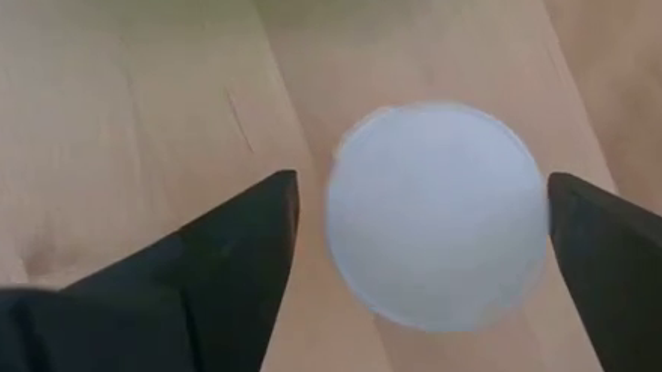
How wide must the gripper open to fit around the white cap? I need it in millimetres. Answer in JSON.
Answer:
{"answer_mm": 43}
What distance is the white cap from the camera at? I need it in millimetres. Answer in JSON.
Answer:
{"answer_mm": 94}
